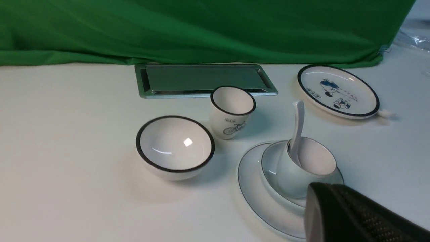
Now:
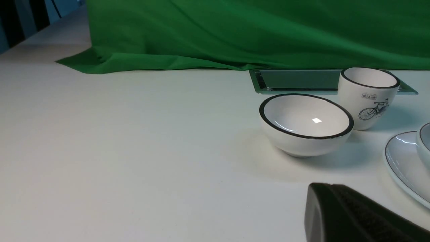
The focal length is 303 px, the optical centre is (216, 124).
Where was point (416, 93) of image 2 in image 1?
[277, 93]
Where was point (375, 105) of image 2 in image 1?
[235, 126]
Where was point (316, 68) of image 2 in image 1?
[199, 63]
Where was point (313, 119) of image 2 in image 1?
[184, 141]
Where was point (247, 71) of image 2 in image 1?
[132, 66]
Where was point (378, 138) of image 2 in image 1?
[238, 148]
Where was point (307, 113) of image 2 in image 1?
[180, 134]
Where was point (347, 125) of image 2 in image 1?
[209, 152]
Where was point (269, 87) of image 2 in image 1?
[154, 90]
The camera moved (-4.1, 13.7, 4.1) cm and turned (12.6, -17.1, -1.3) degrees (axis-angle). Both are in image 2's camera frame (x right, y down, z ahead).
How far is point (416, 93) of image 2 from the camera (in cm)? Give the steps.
In image 1: (277, 93)
Lens distortion: small
With the camera's turn undone = (277, 93) rotated by (-12.6, 17.1, 1.3) degrees = (381, 163)
Disparity in y = 163 − 93 = 70 px
Pixels from centre = 163 − 124 = 39 px
Depth = (focal length × move down − pixels from centre × move ahead) / disparity = (303 × 13.7 − 39 × 4.1) / 70 = (4151.1 − 159.9) / 70 = 3991.2 / 70 = 57.0 cm
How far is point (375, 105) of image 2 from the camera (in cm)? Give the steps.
In image 1: (235, 126)
Lens distortion: small
With the camera's turn undone = (235, 126) rotated by (-12.6, 17.1, 1.3) degrees = (332, 198)
Disparity in y = 198 − 105 = 93 px
Pixels from centre = 198 − 124 = 74 px
Depth = (focal length × move down − pixels from centre × move ahead) / disparity = (303 × 13.7 − 74 × 4.1) / 93 = (4151.1 − 303.4) / 93 = 3847.7 / 93 = 41.4 cm
